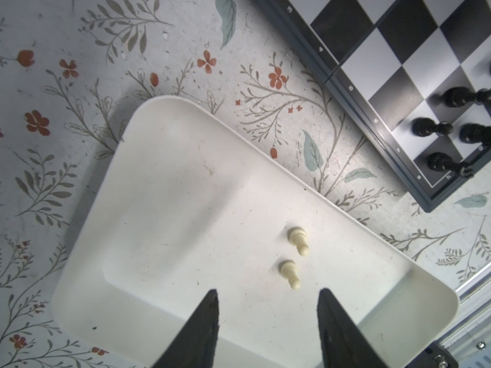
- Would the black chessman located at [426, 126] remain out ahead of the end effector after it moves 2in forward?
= Yep.
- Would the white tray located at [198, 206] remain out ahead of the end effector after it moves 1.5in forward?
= Yep.
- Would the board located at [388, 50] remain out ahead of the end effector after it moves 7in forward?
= Nope.
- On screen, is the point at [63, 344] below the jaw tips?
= Yep.
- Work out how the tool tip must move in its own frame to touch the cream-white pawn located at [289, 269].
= Right: 0.8in; down: 2.2in; forward: 2.7in.
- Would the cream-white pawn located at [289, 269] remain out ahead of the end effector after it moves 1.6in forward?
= Yep.
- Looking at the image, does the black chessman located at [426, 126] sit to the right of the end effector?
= Yep.
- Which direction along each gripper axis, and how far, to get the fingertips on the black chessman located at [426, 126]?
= Right: 4.1in; up: 2.2in; forward: 2.9in.
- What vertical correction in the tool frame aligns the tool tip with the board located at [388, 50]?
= Up: 3.8in.
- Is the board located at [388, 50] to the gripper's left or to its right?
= right
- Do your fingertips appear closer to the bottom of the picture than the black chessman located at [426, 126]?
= Yep.
